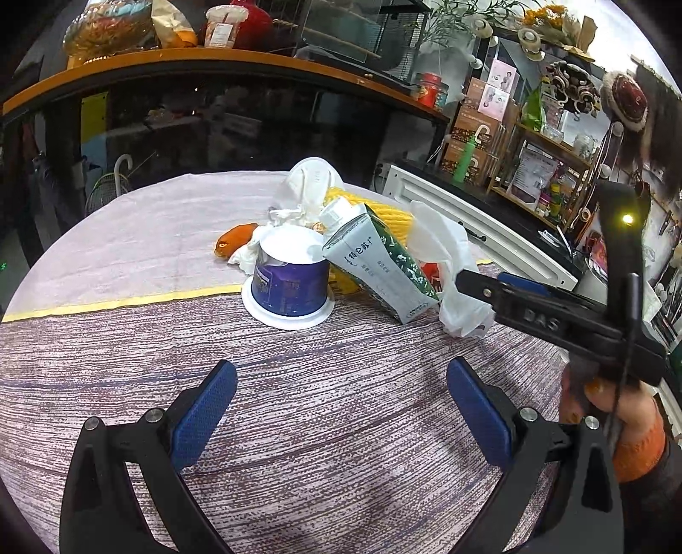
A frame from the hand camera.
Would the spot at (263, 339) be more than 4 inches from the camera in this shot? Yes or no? yes
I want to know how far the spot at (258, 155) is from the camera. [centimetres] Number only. 140.6
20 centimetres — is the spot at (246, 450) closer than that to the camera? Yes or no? yes
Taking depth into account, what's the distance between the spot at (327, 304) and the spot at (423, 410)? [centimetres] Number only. 13.3
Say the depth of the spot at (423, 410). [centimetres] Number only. 18.5
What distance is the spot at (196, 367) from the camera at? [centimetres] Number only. 16.8
